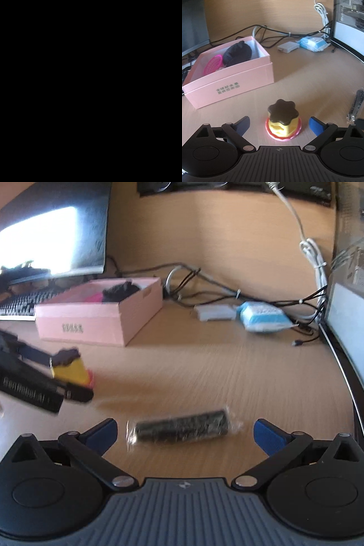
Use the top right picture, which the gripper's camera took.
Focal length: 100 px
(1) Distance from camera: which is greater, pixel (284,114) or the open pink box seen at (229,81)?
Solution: the open pink box seen at (229,81)
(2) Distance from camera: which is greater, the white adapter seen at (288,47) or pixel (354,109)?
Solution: the white adapter seen at (288,47)
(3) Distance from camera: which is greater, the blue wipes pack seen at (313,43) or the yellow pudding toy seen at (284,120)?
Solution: the blue wipes pack
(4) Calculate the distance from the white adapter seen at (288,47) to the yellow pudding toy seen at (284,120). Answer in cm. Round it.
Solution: 30 cm
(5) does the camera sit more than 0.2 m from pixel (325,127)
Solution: no
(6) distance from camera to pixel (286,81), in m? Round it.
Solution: 0.24 m
